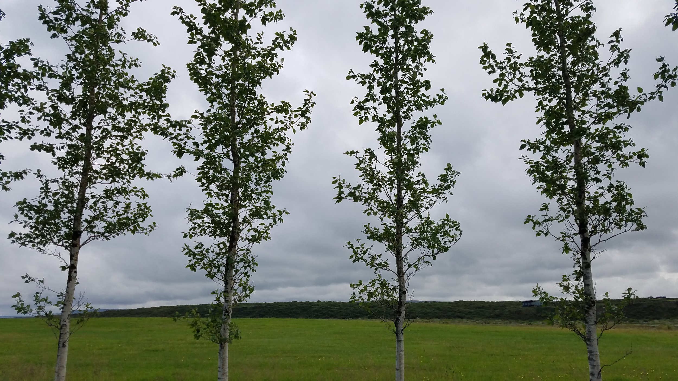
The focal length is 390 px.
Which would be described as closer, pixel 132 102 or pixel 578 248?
pixel 578 248

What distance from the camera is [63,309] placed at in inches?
489

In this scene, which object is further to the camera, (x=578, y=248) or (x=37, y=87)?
(x=37, y=87)

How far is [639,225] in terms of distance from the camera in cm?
1021

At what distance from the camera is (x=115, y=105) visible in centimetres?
1408

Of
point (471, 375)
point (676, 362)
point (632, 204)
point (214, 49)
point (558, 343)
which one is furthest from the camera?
point (558, 343)

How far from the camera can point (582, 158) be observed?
11266 mm

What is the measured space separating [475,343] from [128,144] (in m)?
38.6

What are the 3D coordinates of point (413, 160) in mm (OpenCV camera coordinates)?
(2321, -951, 12273)

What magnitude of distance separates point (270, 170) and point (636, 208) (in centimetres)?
1010

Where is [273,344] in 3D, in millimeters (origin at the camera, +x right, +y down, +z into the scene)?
(-6718, 15693, 40219)

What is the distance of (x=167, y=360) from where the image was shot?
2967cm

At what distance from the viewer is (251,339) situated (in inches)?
1748

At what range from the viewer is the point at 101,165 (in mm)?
13828

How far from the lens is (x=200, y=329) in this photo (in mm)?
10914

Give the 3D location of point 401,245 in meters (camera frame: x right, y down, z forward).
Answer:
(1.94, 1.72, 12.20)

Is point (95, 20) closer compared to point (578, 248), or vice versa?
point (578, 248)

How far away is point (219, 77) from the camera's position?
12422 millimetres

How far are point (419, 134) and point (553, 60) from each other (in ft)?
14.8

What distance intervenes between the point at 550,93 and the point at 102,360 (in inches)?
1304

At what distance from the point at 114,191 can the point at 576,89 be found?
50.1 ft

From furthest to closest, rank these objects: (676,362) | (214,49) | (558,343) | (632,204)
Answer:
(558,343)
(676,362)
(214,49)
(632,204)

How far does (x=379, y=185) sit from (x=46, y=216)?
10.7 m
